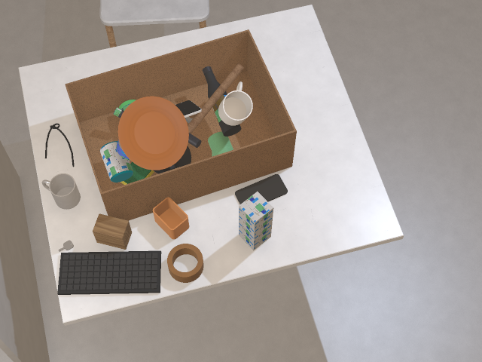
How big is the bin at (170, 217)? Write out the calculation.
Physical size ≈ 11.5 cm
Edges: (157, 205), (184, 231)
Apparent size = √((184 - 157)² + (231 - 205)²) = 37 px
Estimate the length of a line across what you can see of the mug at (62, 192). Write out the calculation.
Physical size ≈ 10.9 cm
Edges: (55, 176), (69, 208)
Apparent size = √((69 - 55)² + (208 - 176)²) = 35 px
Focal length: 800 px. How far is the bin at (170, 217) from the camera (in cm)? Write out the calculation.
Depth = focal length × physical size / apparent size = 800 × 11.5 / 37 = 248.6 cm
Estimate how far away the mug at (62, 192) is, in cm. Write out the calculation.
Depth = focal length × physical size / apparent size = 800 × 10.9 / 35 = 249.1 cm
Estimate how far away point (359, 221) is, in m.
2.459
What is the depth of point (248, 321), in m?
3.080
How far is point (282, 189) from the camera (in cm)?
249.9
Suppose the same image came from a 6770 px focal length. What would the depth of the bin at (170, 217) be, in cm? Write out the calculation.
Depth = focal length × physical size / apparent size = 6770 × 11.5 / 37 = 2104.2 cm
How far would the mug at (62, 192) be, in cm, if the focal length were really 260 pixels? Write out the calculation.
Depth = focal length × physical size / apparent size = 260 × 10.9 / 35 = 81.0 cm
